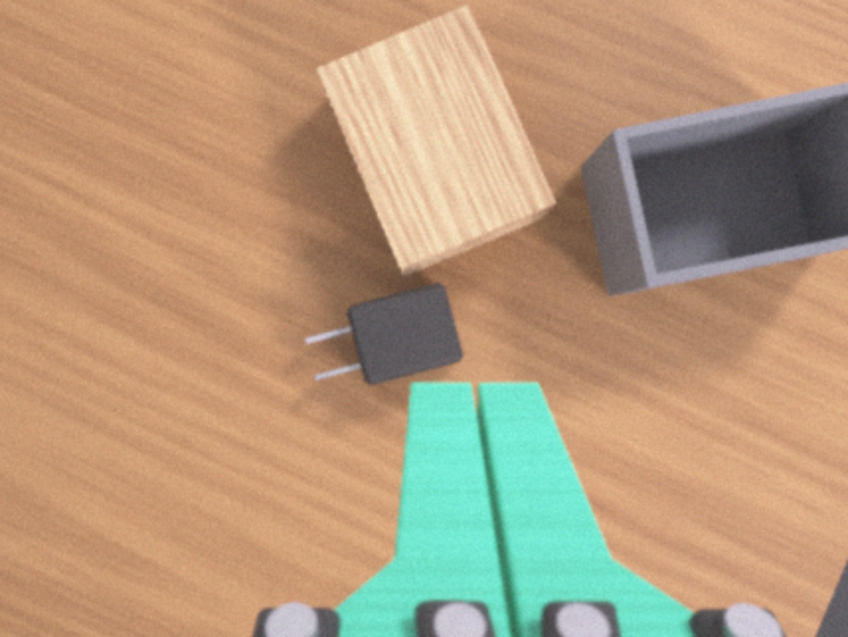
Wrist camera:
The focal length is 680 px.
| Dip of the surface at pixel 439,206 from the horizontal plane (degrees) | 0 |
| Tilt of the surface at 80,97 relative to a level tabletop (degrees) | 0 |
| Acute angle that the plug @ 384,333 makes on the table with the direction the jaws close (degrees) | 15 |
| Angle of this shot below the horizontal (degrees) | 88 |
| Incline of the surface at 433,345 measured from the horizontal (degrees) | 0 |
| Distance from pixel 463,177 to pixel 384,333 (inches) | 2.2 |
